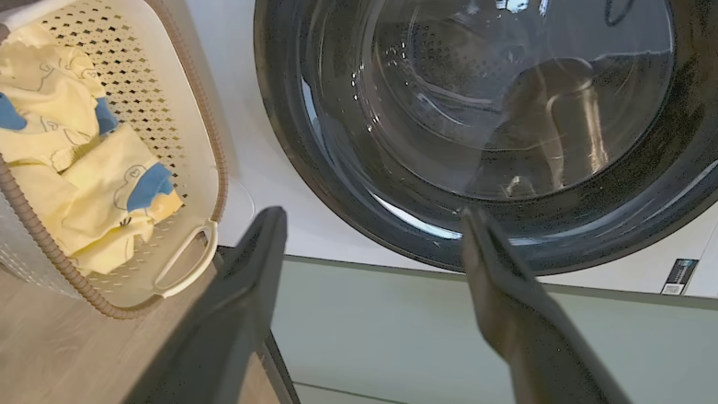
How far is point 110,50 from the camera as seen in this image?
1.516 ft

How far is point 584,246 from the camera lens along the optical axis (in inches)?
18.75

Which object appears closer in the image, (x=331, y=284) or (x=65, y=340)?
(x=65, y=340)

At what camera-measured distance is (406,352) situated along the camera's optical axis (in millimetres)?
783

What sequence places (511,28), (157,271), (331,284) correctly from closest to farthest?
(511,28), (157,271), (331,284)

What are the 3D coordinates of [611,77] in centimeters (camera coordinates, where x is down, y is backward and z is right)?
(-11.9, -41.7, 24.4)

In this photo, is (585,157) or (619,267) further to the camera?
(619,267)

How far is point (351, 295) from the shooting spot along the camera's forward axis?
2.338 feet

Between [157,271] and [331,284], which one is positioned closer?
[157,271]

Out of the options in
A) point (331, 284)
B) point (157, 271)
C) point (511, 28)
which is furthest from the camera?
point (331, 284)

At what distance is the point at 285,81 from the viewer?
0.463 metres

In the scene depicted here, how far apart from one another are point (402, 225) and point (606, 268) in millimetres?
259

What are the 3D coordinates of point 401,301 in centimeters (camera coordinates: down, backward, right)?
(14.9, -69.4, 6.3)

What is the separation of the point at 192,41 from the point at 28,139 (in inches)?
7.25

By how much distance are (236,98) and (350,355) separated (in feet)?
1.669

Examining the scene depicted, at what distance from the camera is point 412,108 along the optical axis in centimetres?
49.9

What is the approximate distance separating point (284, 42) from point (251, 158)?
0.613 ft

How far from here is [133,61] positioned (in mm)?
471

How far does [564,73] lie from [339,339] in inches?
22.25

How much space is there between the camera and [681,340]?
23.93 inches

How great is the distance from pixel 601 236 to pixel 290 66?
367 millimetres

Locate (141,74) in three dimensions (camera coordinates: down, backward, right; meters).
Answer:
(-0.136, -0.481, -0.234)

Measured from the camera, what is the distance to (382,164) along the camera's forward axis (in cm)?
52.9
